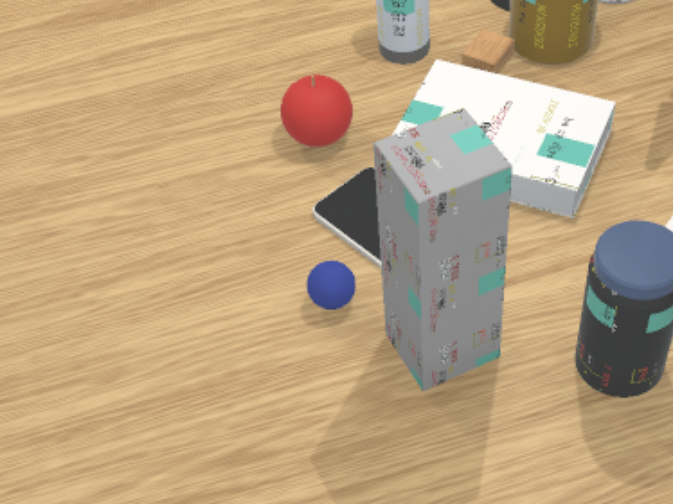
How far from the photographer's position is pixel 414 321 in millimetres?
840

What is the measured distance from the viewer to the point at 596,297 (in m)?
0.807

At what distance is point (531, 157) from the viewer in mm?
1002

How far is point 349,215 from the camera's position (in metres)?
1.009

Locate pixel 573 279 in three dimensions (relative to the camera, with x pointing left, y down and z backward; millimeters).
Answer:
(-195, 23, -955)

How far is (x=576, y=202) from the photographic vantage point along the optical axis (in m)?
1.003

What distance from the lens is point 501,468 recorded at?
0.843 m

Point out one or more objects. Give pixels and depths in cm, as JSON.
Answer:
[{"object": "book", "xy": [524, 130], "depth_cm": 102.5}, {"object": "ball", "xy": [332, 285], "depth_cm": 92.4}, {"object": "block", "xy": [488, 51], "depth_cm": 111.9}]

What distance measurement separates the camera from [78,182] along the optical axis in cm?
107.0

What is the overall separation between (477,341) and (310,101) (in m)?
0.285

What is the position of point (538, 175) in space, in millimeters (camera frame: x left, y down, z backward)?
(-172, -65, -988)

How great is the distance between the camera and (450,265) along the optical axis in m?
0.795
